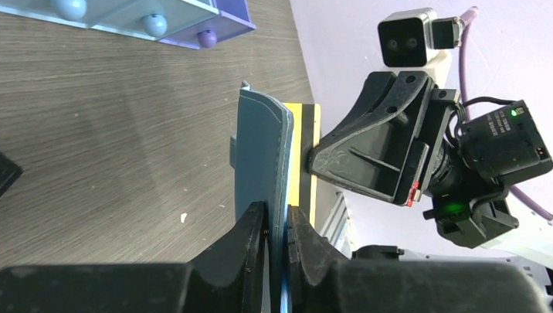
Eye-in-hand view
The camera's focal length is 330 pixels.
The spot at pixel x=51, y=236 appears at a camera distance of 21.0 centimeters.
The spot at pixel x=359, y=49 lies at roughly 72.6 centimeters from the camera.
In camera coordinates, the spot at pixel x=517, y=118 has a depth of 27.0 centimeters.
